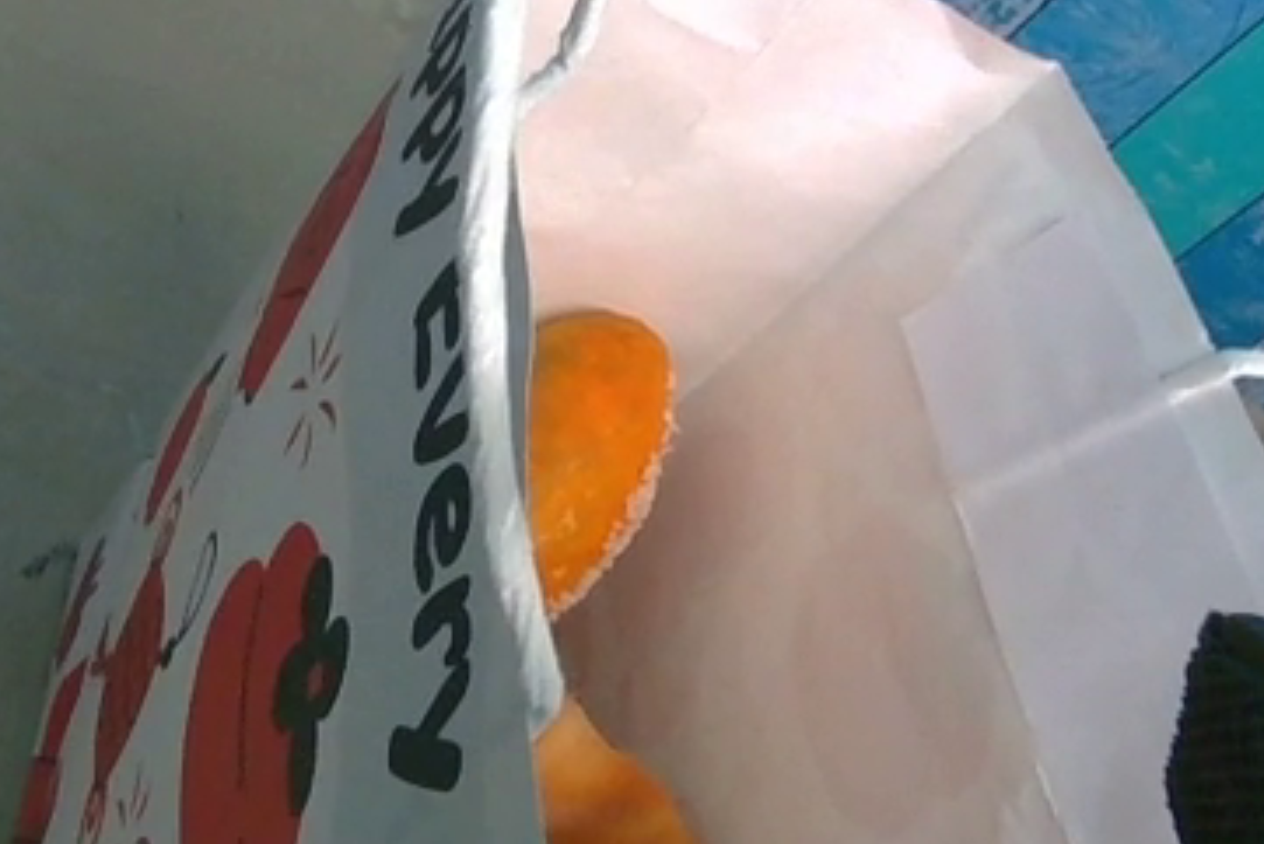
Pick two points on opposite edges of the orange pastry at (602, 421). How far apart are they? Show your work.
True size ≈ 5.5 cm
Endpoints: (602, 313), (602, 569)
Size in the image = 569 − 313 = 256 px
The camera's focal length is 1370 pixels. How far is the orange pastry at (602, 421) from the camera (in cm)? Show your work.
Depth = focal length × true size / size in the image = 1370 × 5.5 / 256 = 29.4 cm
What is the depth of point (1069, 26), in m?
0.669
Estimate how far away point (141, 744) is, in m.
0.216
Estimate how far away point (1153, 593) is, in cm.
20.5
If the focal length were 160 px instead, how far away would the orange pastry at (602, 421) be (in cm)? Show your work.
Depth = focal length × true size / size in the image = 160 × 5.5 / 256 = 3.4 cm
